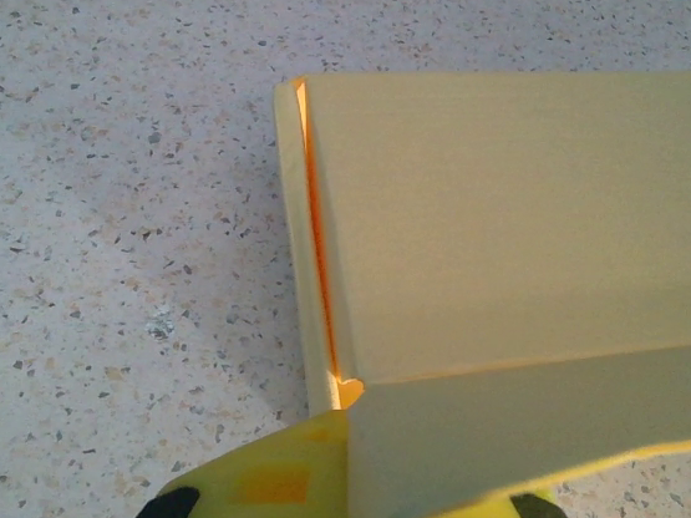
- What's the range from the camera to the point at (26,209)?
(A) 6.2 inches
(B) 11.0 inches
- (A)
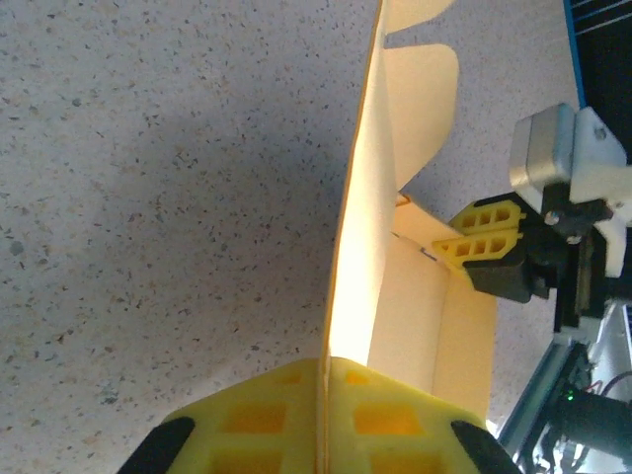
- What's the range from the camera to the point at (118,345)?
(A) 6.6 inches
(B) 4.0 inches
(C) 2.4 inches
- (A)
